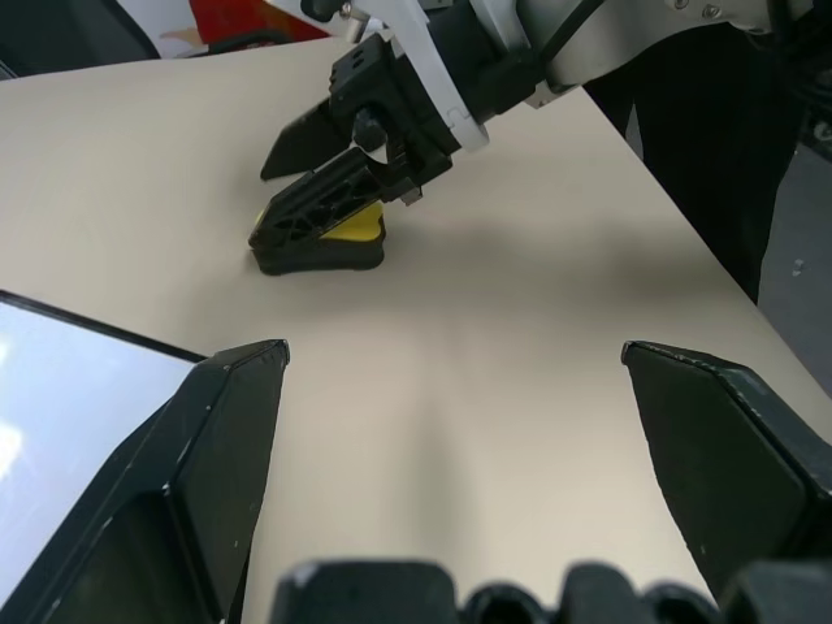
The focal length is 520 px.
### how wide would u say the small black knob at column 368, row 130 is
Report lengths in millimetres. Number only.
16

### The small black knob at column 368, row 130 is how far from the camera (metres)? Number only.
0.205

